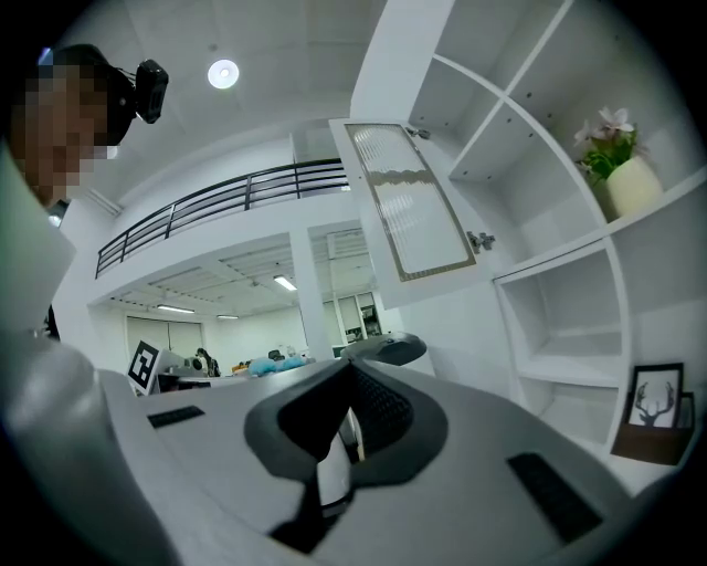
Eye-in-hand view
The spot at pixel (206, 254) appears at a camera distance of 1.73m.
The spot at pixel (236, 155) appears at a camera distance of 2.46m.
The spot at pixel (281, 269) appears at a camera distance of 3.16m.
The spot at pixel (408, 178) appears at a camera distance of 0.40m.
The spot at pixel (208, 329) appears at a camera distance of 4.37m.
